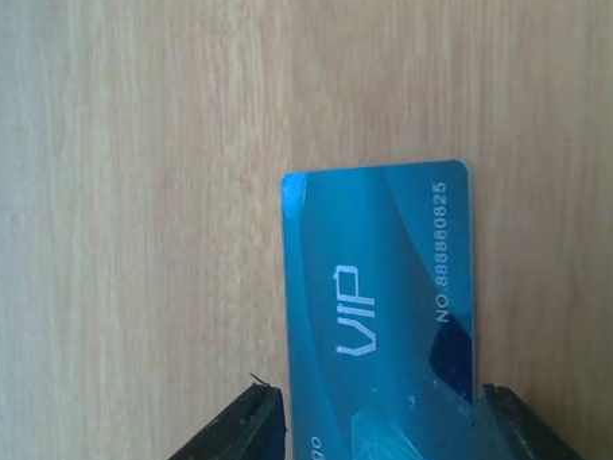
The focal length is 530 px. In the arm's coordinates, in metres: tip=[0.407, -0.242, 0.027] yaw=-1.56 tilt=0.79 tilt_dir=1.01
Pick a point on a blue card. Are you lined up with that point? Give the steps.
Blue card: pixel (377, 238)
Where the gripper would land, going straight down: (427, 392)
Offset right in the image ≈ -0.014 m
Offset up in the image ≈ 0.030 m
Image right, in the arm's axes = (cos(yaw), sin(yaw)) = (cos(-1.56), sin(-1.56)) = (0.011, -1.000)
Image up, in the arm's axes = (-sin(yaw), cos(yaw)) = (1.000, 0.011)
Move = offset right · image right + offset up · image up = -0.014 · (0.011, -1.000) + 0.030 · (1.000, 0.011) = (0.030, 0.014) m
Target = tip + move = (0.407, -0.242) + (0.030, 0.014) = (0.437, -0.228) m
Length of the move = √(0.030² + 0.014²) = 0.033 m
Lined up (within 0.02 m)? 0.033 ≥ 0.02, so no
